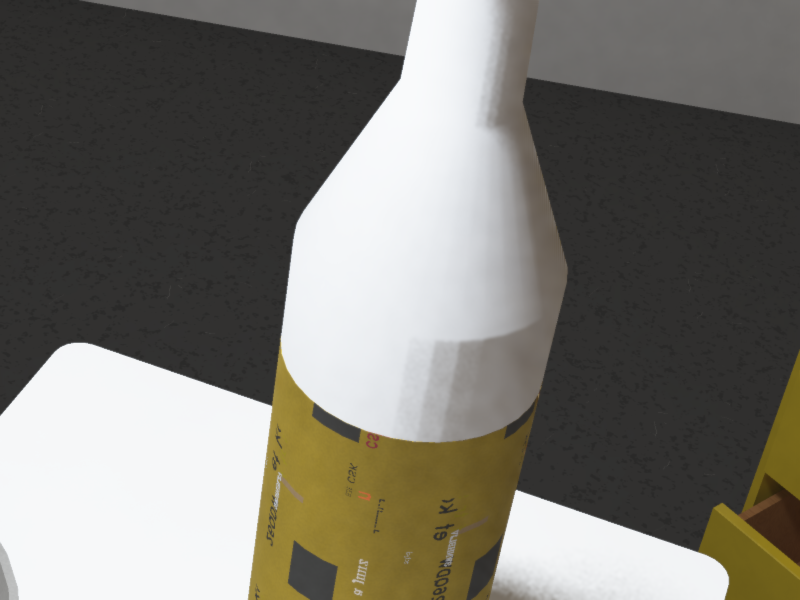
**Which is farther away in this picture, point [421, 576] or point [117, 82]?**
Probably point [117, 82].

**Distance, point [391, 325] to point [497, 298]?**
Estimated: 2.8 cm.

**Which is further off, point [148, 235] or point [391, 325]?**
I think point [148, 235].

